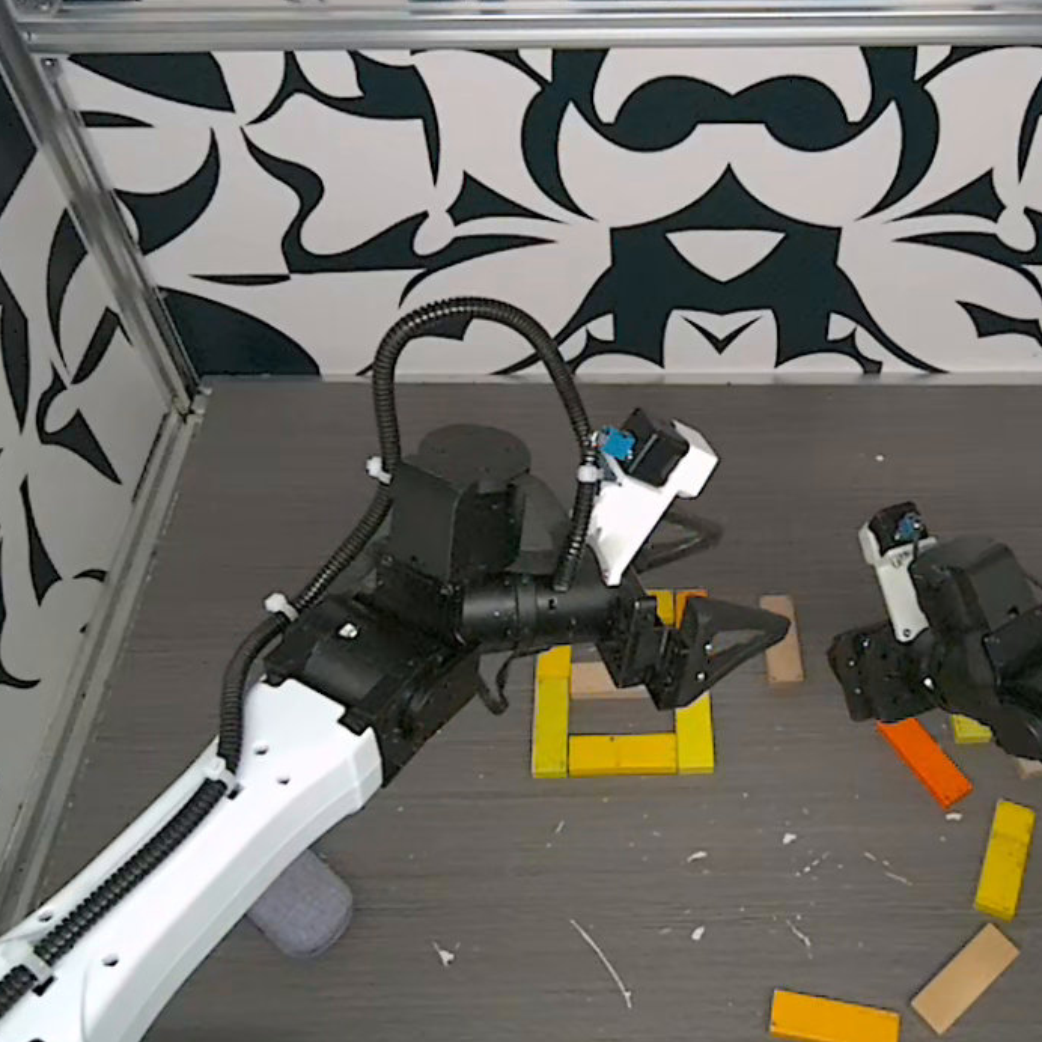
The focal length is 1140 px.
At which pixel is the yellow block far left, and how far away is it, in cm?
(550, 735), 96.1 cm
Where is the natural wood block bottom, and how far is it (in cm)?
(968, 976), 83.9 cm
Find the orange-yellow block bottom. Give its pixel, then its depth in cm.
(830, 1024), 82.0 cm
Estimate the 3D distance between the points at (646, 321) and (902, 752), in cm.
53.2
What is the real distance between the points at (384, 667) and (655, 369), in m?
0.768
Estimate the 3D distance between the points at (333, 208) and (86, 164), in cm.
21.6
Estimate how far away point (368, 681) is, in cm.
53.2
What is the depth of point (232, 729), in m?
0.498
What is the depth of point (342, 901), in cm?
85.9
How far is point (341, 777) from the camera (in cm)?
50.3
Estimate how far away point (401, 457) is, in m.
0.558
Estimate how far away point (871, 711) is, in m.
0.817
